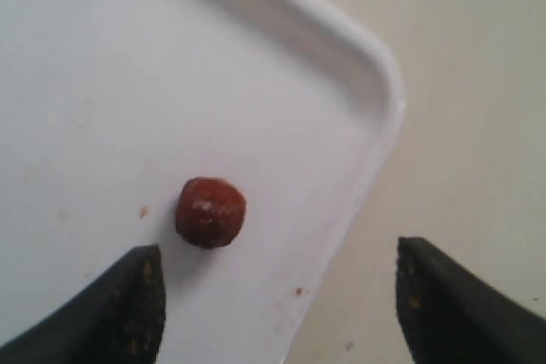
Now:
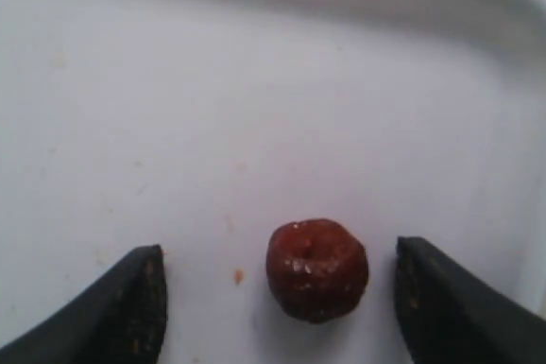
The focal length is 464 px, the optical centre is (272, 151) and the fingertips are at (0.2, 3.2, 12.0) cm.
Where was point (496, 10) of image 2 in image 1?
[351, 66]
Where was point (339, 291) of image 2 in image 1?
[228, 227]
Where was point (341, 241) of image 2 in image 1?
[234, 195]
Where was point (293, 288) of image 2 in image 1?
[200, 221]
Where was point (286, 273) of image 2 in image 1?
[196, 209]
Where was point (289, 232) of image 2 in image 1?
[200, 182]
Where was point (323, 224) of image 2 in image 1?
[221, 182]
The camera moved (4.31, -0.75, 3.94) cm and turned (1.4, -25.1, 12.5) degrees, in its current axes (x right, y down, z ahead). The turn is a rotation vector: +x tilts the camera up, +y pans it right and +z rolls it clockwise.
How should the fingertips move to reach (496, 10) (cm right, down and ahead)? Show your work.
In image 1: (351, 66)
Lens distortion: small
Without the rotation = (351, 66) rotated by (-1.4, 25.1, -12.5) degrees = (566, 20)
Parallax in x = 566 − 496 = 70 px
Pixels from centre = 566 − 272 = 294 px
Depth = (focal length × move right − pixels from centre × move ahead) / parallax = (464 × 4.31 − 294 × 3.94) / 70 = (1999.84 − 1158.36) / 70 = 841.48 / 70 = 12.0 cm
Right of the camera = (x − centre x) × depth / focal length = (496 − 272) × 12.0 / 464 = 5.8 cm
Down from the camera = (y − centre y) × depth / focal length = (10 − 151) × 12.0 / 464 = -3.6 cm
Offset = (right, down, depth) − fingertips = (5.8, -3.6, 12.0) − (0.2, 3.2, 12.0) = (5.6, -6.8, 0.0) cm
Between the fingers? no
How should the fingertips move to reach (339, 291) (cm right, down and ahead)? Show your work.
In image 1: (228, 227)
Lens distortion: small
Without the rotation = (228, 227) rotated by (-1.4, 25.1, -12.5) degrees = (457, 229)
Parallax in x = 457 − 339 = 118 px
Pixels from centre = 457 − 272 = 185 px
Depth = (focal length × move right − pixels from centre × move ahead) / parallax = (464 × 4.31 − 185 × 3.94) / 118 = (1999.84 − 728.9) / 118 = 1270.94 / 118 = 10.8 cm
Right of the camera = (x − centre x) × depth / focal length = (339 − 272) × 10.8 / 464 = 1.6 cm
Down from the camera = (y − centre y) × depth / focal length = (291 − 151) × 10.8 / 464 = 3.3 cm
Offset = (right, down, depth) − fingertips = (1.6, 3.3, 10.8) − (0.2, 3.2, 12.0) = (1.4, 0.1, -1.2) cm
Between the fingers? yes
